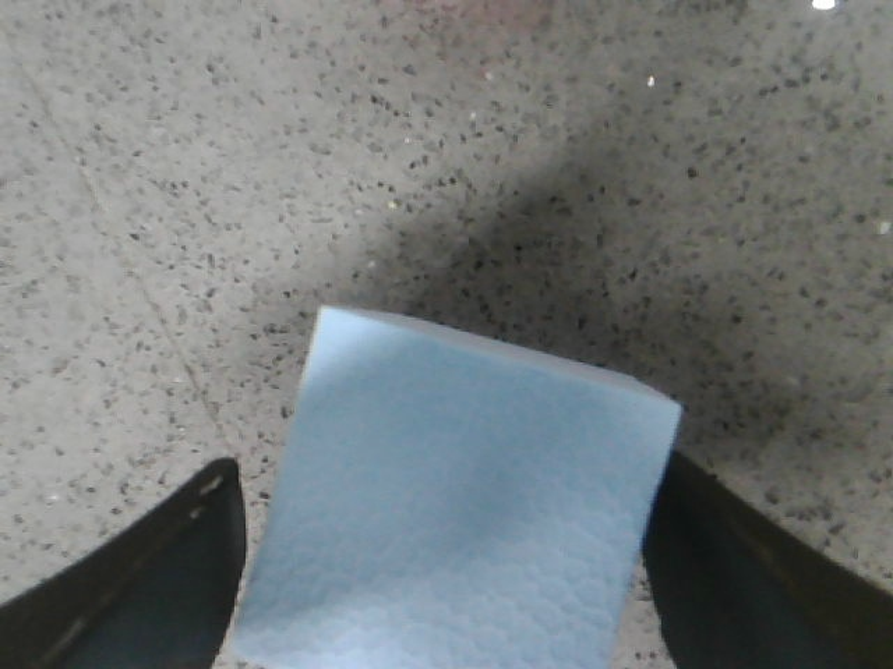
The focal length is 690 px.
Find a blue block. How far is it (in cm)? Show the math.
Location: (469, 477)
Endpoints: (280, 477), (630, 570)
Apparent size = √((630 - 280)² + (570 - 477)²) = 362 px
Real size ≈ 5.8 cm
Depth = focal length · real size / apparent size = 690 · 5.8 / 362 = 11.1 cm
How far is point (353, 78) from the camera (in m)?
0.18
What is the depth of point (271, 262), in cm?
18.0
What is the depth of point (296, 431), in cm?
11.5
